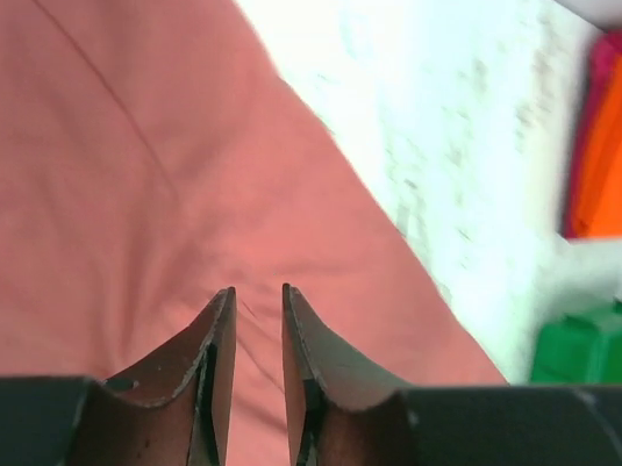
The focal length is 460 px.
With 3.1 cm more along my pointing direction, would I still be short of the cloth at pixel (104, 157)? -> Yes
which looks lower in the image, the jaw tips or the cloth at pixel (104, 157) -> The jaw tips
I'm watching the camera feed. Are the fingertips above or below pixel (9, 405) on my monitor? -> Above
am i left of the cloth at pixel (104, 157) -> No
